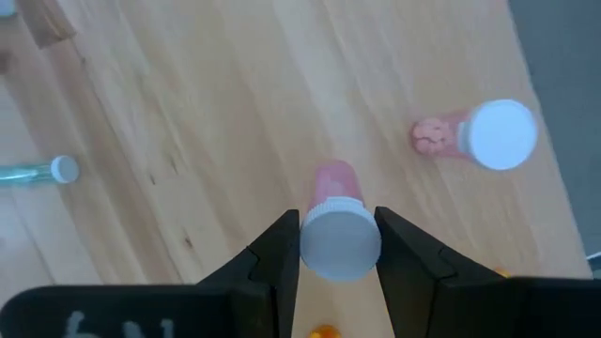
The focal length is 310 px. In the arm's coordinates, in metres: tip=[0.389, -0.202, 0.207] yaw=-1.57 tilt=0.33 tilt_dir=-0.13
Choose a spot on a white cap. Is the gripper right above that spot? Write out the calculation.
White cap: at (341, 238)
Spot straight below the gripper: (333, 222)
Offset right in the image: about 0.000 m
Offset up in the image: about -0.001 m
Image right, in the arm's axes = (cos(yaw), sin(yaw)) = (cos(-1.57), sin(-1.57)) = (0.001, -1.000)
Image up, in the arm's axes = (-sin(yaw), cos(yaw)) = (1.000, 0.001)
Move = offset right * image right + offset up * image up = 0.000 * (0.001, -1.000) + (-0.001) * (1.000, 0.001) = (-0.001, 0.000) m
New position = tip + move = (0.389, -0.202) + (-0.001, 0.000) = (0.388, -0.202) m
Length of the move = sqrt((-0.001)^2 + 0.000^2) = 0.001 m
Lined up (within 0.02 m)? 0.001 < 0.02, so yes
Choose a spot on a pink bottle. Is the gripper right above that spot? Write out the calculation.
Pink bottle: at (486, 134)
Spot straight below the gripper: (333, 222)
Offset right in the image: about 0.057 m
Offset up in the image: about 0.032 m
Image right, in the arm's axes = (cos(yaw), sin(yaw)) = (cos(-1.57), sin(-1.57)) = (0.001, -1.000)
Image up, in the arm's axes = (-sin(yaw), cos(yaw)) = (1.000, 0.001)
Move = offset right * image right + offset up * image up = 0.057 * (0.001, -1.000) + 0.032 * (1.000, 0.001) = (0.032, -0.057) m
New position = tip + move = (0.389, -0.202) + (0.032, -0.057) = (0.421, -0.259) m
Length of the move = sqrt(0.032^2 + (-0.057)^2) = 0.065 m
Lined up (within 0.02 m)? 0.065 >= 0.02, so no
